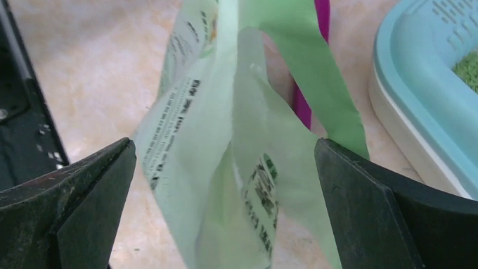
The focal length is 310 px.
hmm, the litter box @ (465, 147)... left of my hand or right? right
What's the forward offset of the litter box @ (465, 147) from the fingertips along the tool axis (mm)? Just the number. 58
